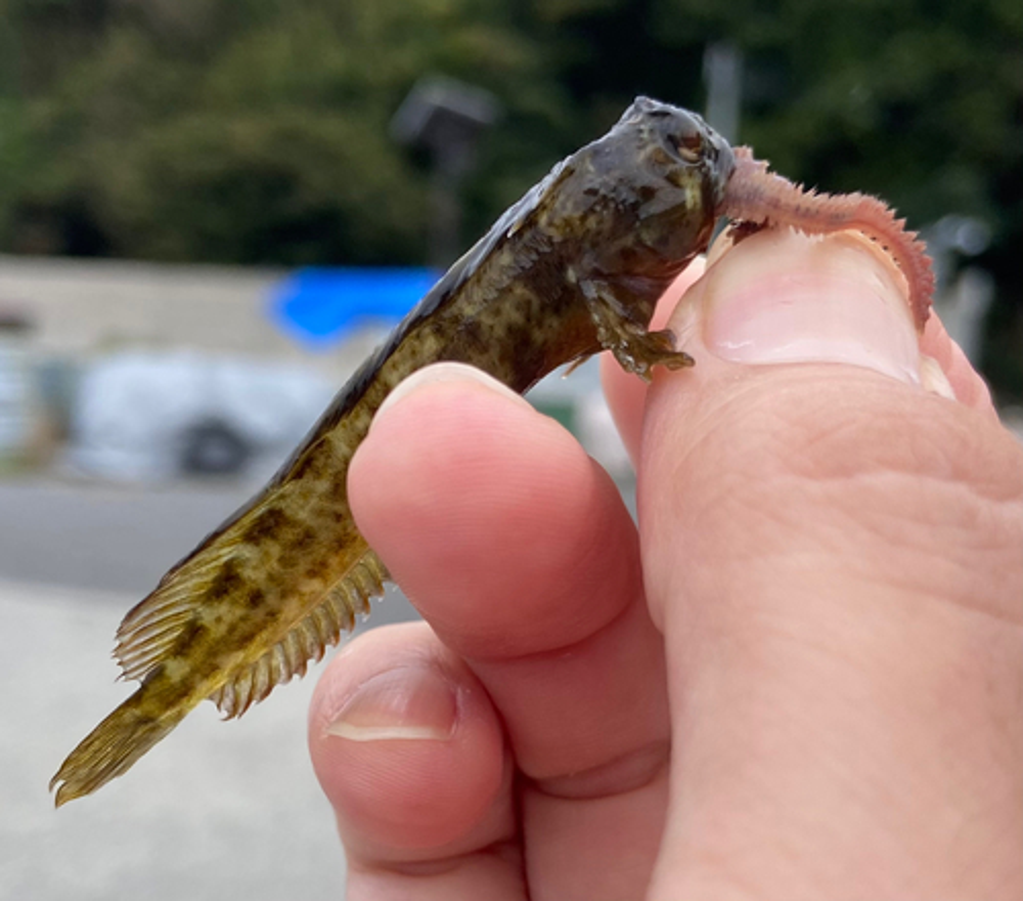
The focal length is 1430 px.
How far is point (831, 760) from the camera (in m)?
0.081
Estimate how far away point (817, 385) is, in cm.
9.1
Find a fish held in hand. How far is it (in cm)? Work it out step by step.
Location: (475, 320)
Endpoints: (52, 787), (739, 148)
Apparent size = √((739 - 52)² + (787 - 148)²) = 938 px
Actual size ≈ 7.0 cm
Depth = focal length · actual size / apparent size = 1430 · 7.0 / 938 = 10.7 cm
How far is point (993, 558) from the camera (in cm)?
8.7
